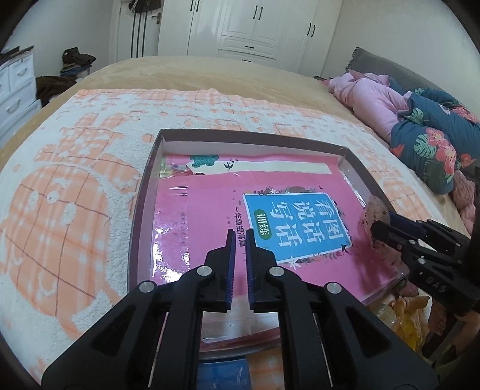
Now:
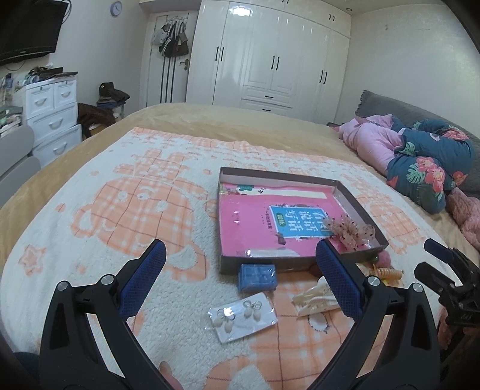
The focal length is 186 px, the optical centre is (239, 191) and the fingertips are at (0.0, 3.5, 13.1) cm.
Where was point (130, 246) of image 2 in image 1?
[35, 293]
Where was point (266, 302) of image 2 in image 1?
out of view
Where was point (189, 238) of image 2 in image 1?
[102, 277]
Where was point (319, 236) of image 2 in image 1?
[326, 251]
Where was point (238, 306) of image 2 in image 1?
out of view
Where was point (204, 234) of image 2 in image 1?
[124, 268]
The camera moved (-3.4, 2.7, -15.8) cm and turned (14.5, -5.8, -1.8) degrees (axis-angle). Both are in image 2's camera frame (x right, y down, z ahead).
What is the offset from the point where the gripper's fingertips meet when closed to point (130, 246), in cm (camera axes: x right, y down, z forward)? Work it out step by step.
Match in image 1: (35, 293)
Lens distortion: too large to triangulate
Depth ≈ 21.5 cm
Right of the camera ≈ -15.1 cm
Down from the camera ≈ 7.7 cm
Offset = (right, down, depth) - fingertips = (-15.1, 7.7, 21.5) - (0.0, 3.5, 13.1) = (-15.1, 4.2, 8.4) cm
Is that point where the fingertips would close? no
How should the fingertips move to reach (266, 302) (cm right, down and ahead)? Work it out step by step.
Match in image 1: out of view, so can't triangulate
Depth ≈ 17.2 cm
Right of the camera ≈ 2.9 cm
Down from the camera ≈ 12.0 cm
Offset = (right, down, depth) - fingertips = (2.9, 12.0, 17.2) - (0.0, 3.5, 13.1) = (2.9, 8.5, 4.1) cm
Is that point where the fingertips would close? no
